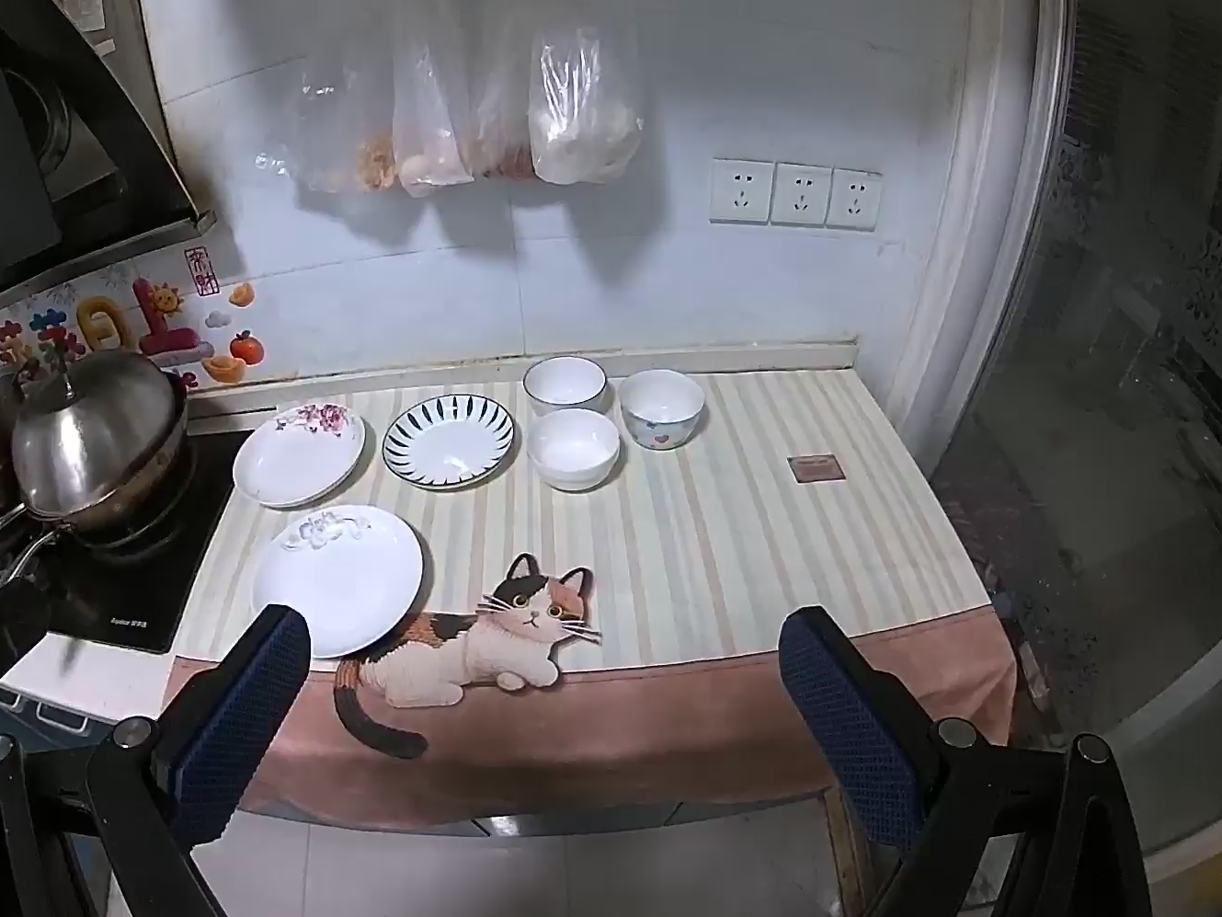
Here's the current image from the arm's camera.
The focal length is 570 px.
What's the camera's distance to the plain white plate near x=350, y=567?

63.8 centimeters

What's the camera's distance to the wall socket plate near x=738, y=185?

66.5 centimeters

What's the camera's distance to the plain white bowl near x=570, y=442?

74.3 centimeters

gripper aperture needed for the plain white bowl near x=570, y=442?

11.7 centimeters

